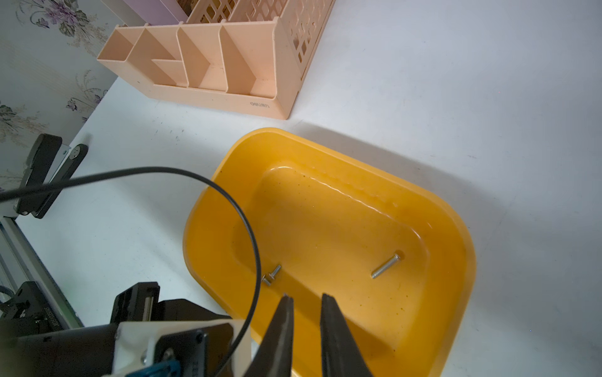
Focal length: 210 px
Q: Left/right offset of the long screw at (386, 266) with respect to the end effector? Tell me briefly.
A: It's 8.4 cm right.
Q: what's the forward distance to the long screw at (386, 266) from the fingertips along the approach axis
Tell me briefly.
A: About 9.5 cm, forward only.
